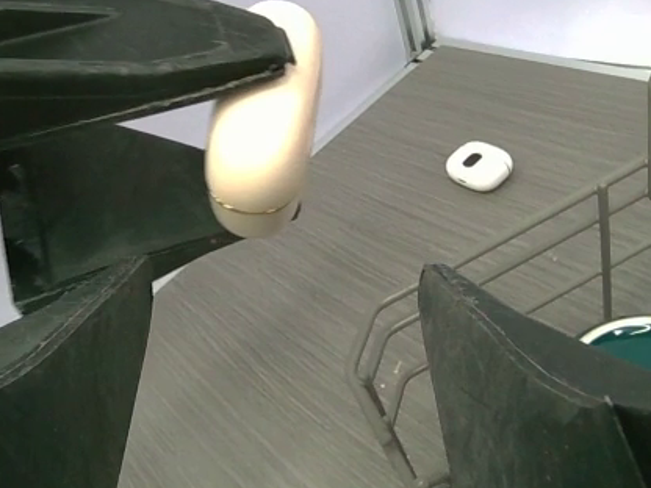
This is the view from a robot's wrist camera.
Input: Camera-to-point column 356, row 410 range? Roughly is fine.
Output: 43 cm.
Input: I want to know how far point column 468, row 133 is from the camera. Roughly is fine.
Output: 60 cm.
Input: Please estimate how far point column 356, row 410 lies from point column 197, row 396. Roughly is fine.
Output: 13 cm.
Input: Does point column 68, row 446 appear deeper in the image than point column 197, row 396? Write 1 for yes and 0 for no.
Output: 0
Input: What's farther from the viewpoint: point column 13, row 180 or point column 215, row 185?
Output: Point column 13, row 180.
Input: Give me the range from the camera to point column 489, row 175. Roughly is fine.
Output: 52 cm.
